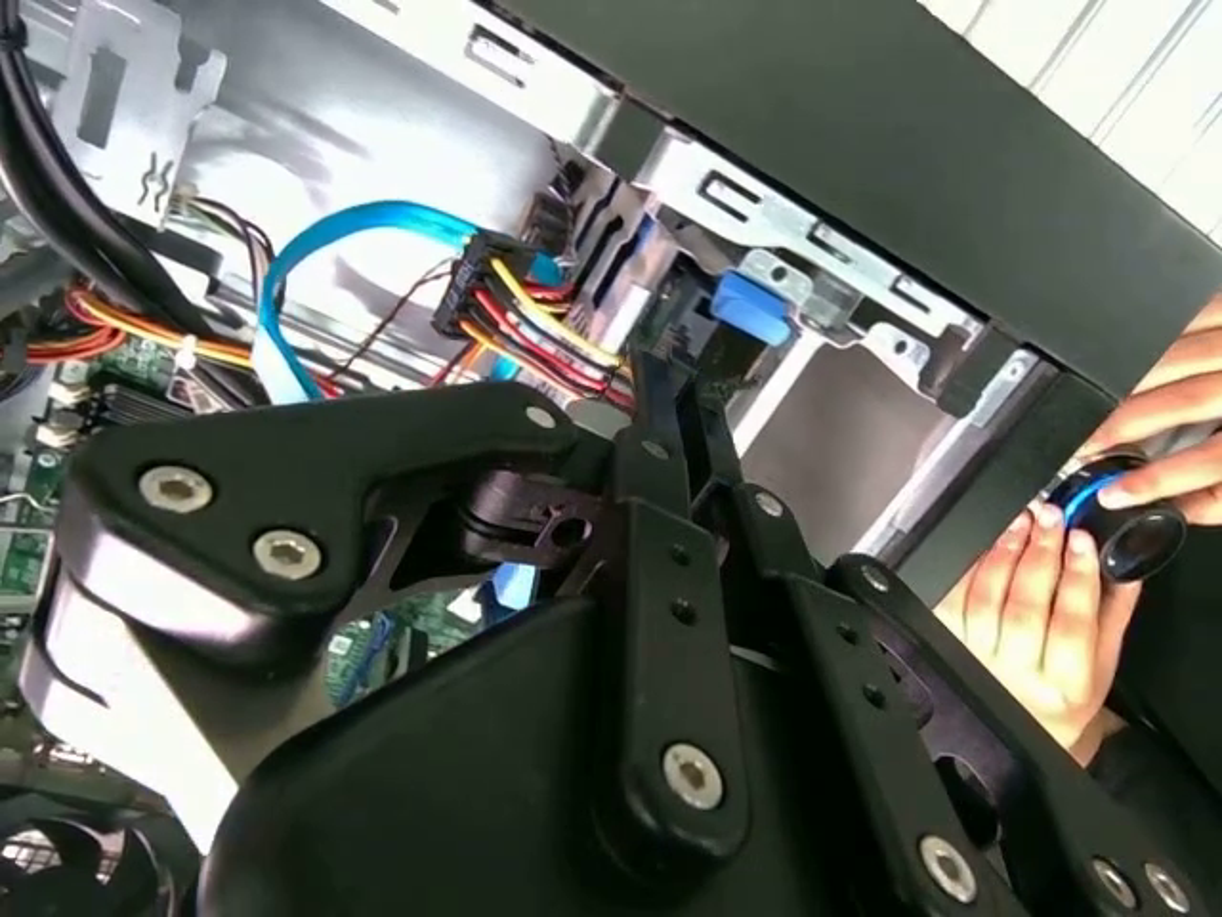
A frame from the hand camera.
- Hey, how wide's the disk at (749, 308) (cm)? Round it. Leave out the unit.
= 1
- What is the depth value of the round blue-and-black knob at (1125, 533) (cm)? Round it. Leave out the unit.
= 37
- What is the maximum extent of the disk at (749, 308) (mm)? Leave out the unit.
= 19
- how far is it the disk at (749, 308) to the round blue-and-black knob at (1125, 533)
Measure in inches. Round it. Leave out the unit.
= 12
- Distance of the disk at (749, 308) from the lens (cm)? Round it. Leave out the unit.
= 16
